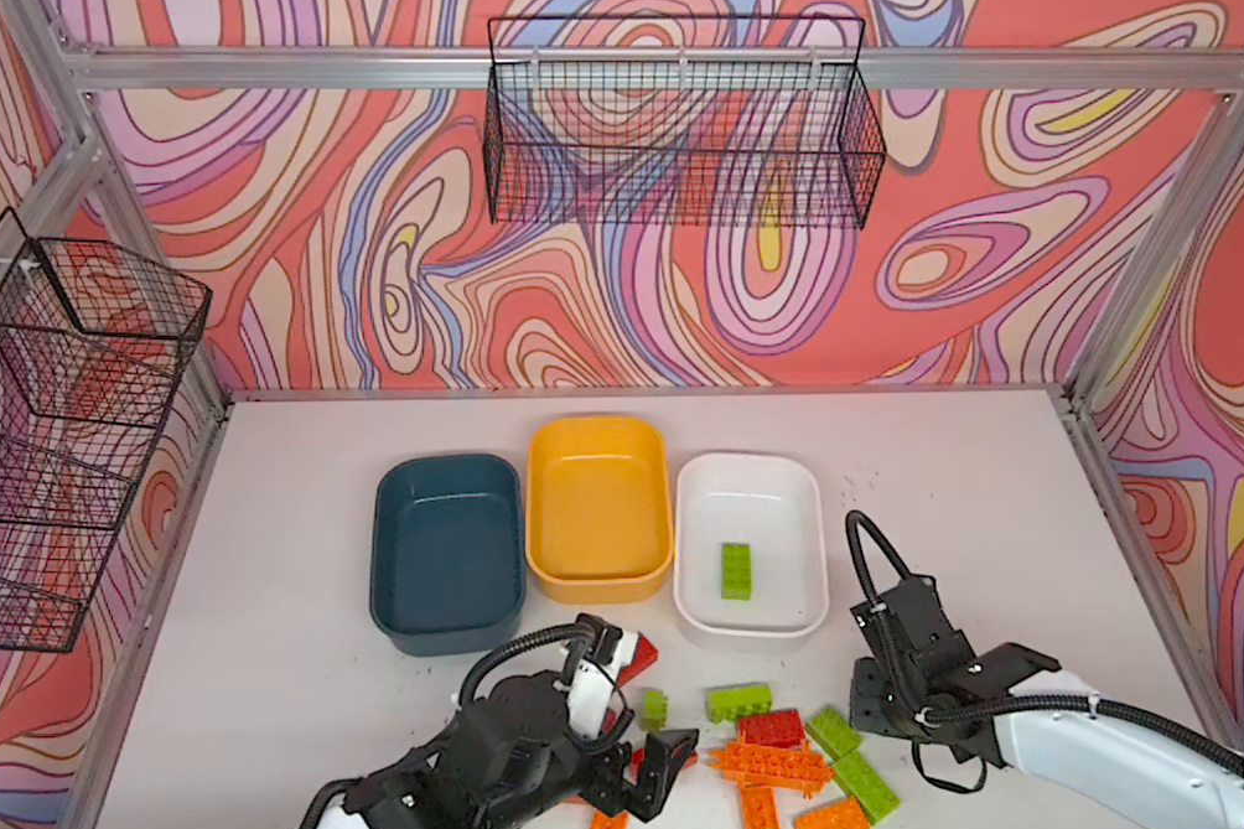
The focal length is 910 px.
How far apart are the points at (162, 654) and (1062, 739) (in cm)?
87.5
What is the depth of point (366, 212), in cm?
108.2
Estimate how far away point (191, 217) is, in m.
1.065
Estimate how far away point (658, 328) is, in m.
1.217
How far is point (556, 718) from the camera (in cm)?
60.8
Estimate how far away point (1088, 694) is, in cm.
59.4
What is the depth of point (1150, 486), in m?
1.151
